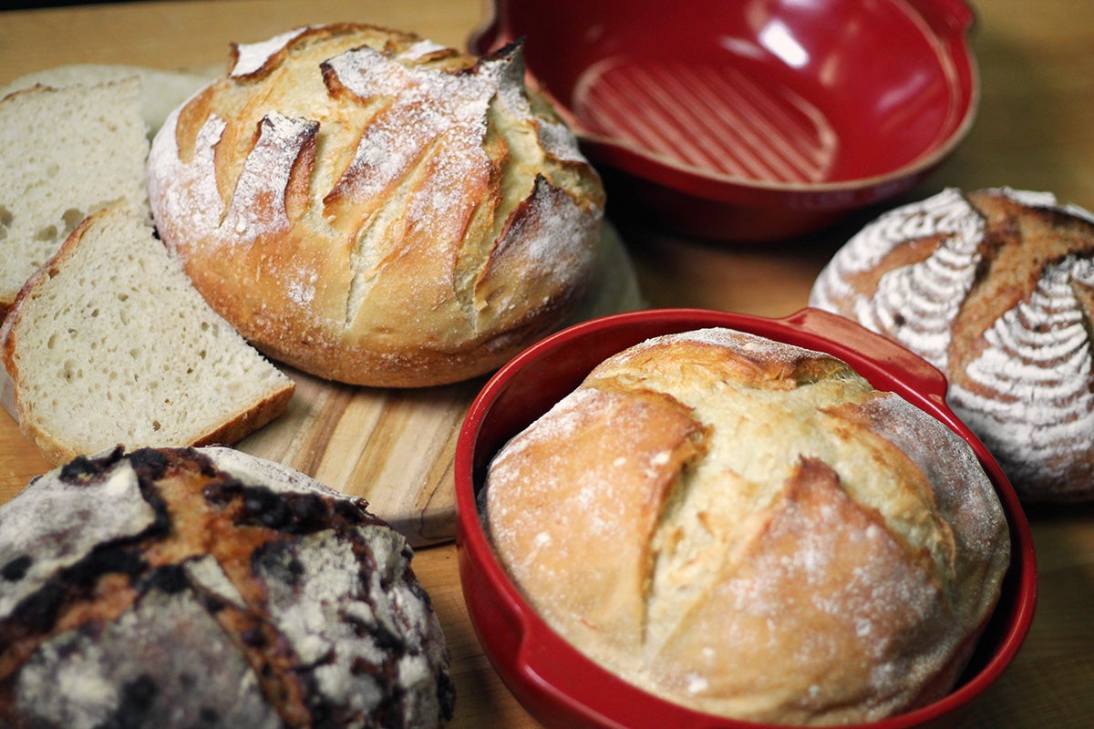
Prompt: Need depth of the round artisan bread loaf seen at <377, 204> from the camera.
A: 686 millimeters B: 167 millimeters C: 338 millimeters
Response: A

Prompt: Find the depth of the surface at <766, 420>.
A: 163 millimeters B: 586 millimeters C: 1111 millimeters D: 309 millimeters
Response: B

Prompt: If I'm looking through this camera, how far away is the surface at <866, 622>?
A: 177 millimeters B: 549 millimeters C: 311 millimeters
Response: B

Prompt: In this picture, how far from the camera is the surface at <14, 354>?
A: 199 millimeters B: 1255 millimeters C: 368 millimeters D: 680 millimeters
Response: D

